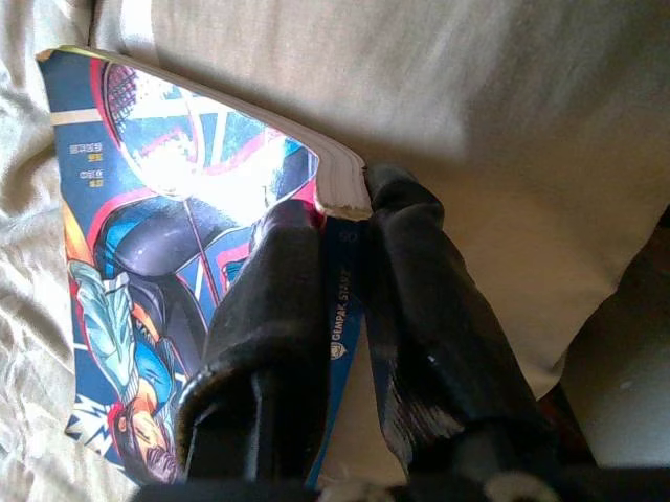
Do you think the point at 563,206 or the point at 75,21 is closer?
the point at 563,206

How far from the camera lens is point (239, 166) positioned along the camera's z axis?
0.438 ft

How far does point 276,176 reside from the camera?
125 millimetres

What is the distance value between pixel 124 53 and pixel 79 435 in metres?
0.23

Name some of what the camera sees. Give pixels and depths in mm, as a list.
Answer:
- comic book (157, 210): 161 mm

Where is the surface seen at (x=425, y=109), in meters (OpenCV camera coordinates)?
(0.024, -0.036, 0.107)

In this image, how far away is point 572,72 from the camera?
3.77 inches

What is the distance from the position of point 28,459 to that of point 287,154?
309 mm

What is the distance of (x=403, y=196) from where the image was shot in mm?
105

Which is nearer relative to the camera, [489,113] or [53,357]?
[489,113]

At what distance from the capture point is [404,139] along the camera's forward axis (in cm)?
11.1

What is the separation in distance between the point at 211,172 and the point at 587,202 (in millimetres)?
114

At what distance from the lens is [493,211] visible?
111 mm

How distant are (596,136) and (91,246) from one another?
198 millimetres

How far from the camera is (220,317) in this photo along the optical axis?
0.07 metres

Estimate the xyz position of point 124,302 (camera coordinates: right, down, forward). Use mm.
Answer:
(-97, 26, 194)

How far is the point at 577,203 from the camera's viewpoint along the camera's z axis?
110 millimetres

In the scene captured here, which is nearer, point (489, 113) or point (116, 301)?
point (489, 113)
